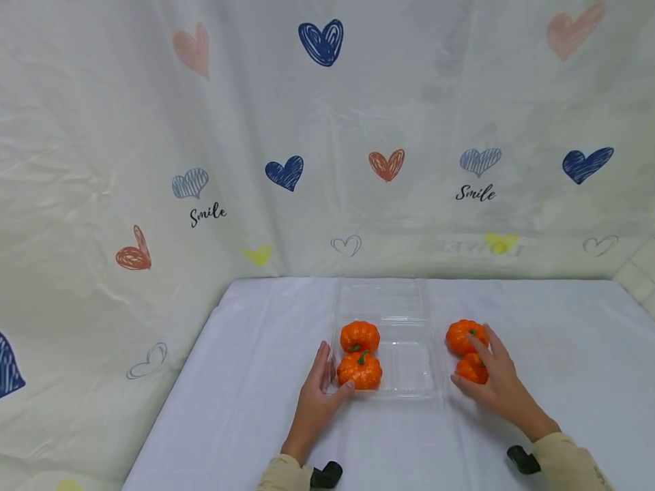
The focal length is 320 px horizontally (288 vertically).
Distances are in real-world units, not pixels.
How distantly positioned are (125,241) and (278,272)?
44.0 centimetres

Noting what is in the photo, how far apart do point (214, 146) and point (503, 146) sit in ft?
1.845

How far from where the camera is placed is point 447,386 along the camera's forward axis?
580mm

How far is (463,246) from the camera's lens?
31.45 inches

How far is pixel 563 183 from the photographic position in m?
0.629

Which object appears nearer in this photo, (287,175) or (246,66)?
(246,66)

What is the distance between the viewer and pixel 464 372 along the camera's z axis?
558mm

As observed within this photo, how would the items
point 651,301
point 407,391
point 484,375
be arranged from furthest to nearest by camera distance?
point 651,301
point 407,391
point 484,375

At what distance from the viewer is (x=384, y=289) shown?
80.1cm

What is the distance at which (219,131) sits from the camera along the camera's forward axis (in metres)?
0.604

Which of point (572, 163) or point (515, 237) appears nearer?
point (572, 163)

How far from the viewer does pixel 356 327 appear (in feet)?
2.056

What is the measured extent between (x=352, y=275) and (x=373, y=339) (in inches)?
11.70

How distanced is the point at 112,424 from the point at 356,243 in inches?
23.34

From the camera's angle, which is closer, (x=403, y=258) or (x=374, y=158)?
(x=374, y=158)

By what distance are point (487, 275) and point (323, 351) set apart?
517 mm

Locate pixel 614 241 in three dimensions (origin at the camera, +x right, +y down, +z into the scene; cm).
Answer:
(67.8, -1.1, 69.5)

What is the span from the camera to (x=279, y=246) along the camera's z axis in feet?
2.700

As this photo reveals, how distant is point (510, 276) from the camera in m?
0.823

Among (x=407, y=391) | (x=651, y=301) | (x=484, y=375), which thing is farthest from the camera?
(x=651, y=301)

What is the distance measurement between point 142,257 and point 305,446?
413 millimetres

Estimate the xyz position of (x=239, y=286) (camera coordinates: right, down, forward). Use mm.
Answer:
(-231, 123, 880)

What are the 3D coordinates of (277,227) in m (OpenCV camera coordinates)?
(-0.117, -0.048, 0.780)
